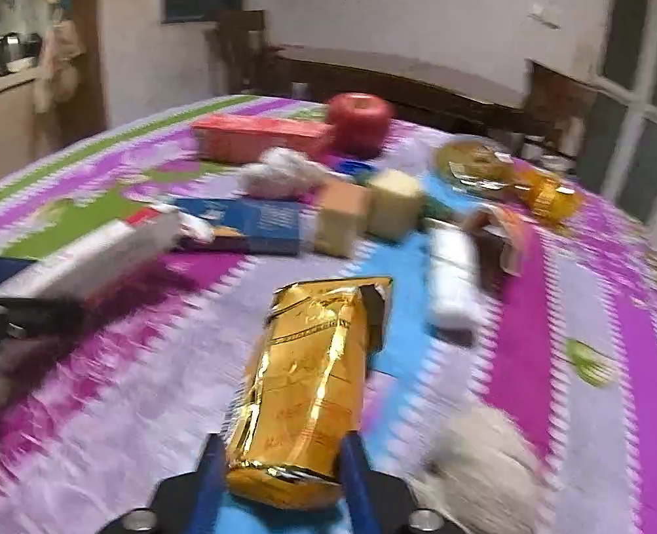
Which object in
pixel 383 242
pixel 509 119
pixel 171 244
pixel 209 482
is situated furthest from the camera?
pixel 509 119

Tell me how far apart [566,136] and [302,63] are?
5.133ft

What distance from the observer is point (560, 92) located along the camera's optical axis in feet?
5.745

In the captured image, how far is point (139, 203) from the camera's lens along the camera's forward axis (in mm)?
310

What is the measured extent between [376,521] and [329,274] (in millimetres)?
185

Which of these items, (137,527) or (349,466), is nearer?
(137,527)

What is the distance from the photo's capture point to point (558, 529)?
0.125 meters

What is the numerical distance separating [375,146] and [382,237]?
195 millimetres

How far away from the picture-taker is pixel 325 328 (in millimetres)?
152

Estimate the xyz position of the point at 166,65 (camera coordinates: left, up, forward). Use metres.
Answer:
(0.705, 0.975, 1.610)

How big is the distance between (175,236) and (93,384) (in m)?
0.087

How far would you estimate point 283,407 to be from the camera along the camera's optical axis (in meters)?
0.129

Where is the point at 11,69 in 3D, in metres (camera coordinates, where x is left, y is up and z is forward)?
(1.318, 0.968, 1.209)

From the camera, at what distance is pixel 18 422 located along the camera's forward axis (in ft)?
0.430

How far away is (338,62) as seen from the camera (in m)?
1.276

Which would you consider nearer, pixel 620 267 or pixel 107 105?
pixel 620 267

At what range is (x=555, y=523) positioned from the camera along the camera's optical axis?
0.419 ft
